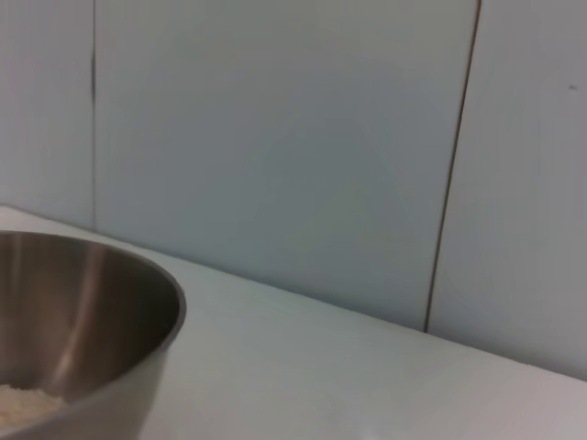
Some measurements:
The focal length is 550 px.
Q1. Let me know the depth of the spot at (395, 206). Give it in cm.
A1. 46.4 centimetres.

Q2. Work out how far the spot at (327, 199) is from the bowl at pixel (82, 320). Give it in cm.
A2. 24.5 centimetres.

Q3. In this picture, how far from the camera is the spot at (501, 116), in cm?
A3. 41.0 centimetres.

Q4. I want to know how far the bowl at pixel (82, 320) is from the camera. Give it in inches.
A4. 12.4 inches.

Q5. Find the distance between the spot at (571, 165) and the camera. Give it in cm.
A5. 39.3 centimetres.

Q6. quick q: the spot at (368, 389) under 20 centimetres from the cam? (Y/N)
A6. N.

